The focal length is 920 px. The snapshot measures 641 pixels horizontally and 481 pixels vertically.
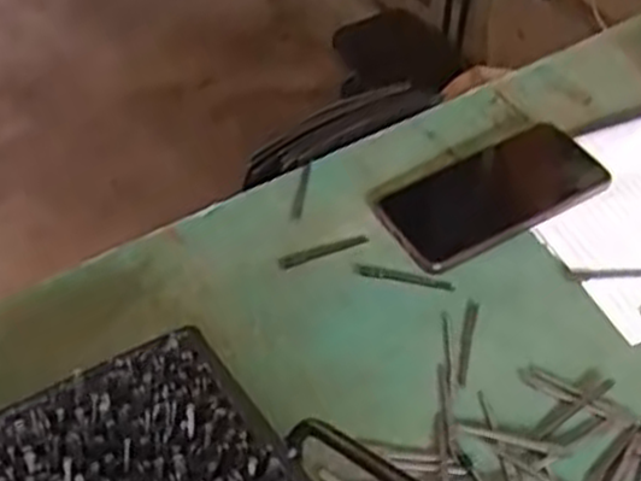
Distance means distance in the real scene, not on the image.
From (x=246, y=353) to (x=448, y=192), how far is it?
201mm

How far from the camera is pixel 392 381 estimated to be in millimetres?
555

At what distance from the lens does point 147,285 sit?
0.602 m

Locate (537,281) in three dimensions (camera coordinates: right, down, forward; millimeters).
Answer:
(147, 28, 621)

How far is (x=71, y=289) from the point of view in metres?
0.593

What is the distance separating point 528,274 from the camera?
24.55 inches

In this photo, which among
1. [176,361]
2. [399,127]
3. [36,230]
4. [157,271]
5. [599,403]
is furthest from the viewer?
[36,230]

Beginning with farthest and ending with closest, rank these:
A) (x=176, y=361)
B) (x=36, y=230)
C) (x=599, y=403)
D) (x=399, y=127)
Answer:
(x=36, y=230)
(x=399, y=127)
(x=599, y=403)
(x=176, y=361)

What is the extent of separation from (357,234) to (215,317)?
0.400 ft

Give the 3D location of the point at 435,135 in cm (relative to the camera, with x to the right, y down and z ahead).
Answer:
(9.0, -8.2, 71.9)

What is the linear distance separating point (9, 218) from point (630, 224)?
3.789 feet

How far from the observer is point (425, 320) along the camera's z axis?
0.590 m

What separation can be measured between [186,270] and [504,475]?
0.799 ft

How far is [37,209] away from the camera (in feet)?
5.103

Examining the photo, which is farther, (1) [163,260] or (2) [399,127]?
(2) [399,127]

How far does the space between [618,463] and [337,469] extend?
0.159 meters

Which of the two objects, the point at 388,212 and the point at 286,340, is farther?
the point at 388,212

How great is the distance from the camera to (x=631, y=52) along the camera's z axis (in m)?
0.800

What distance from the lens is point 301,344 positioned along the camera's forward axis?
0.578 metres

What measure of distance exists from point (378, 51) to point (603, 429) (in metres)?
1.165

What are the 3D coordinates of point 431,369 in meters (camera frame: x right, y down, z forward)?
(0.068, 0.079, 0.562)

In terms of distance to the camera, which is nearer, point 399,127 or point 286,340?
point 286,340

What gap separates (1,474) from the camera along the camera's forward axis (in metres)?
0.411
